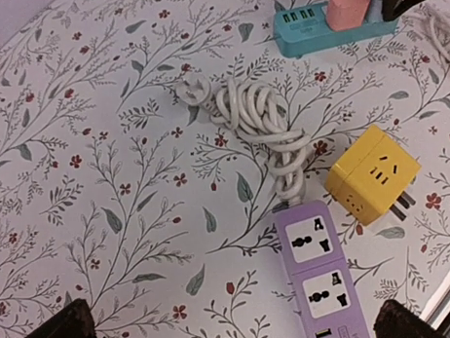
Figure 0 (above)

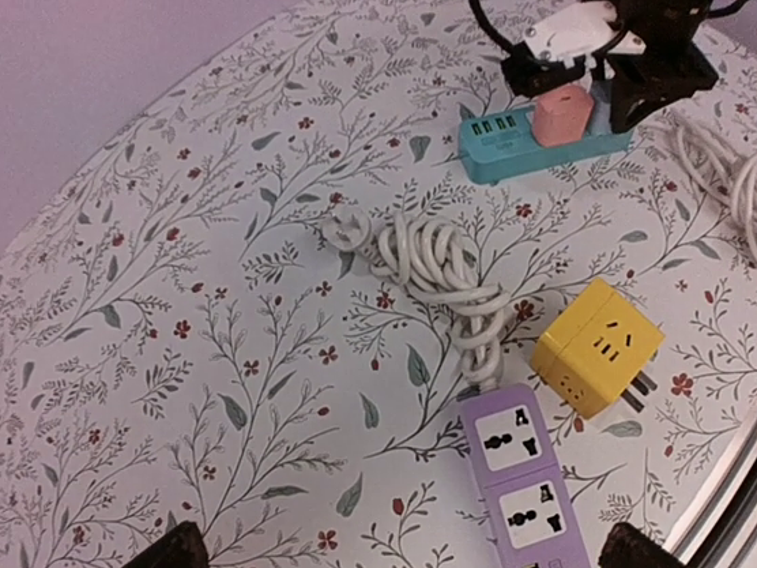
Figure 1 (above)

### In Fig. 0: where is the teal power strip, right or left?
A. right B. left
A.

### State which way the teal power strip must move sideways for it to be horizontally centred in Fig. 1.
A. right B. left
B.

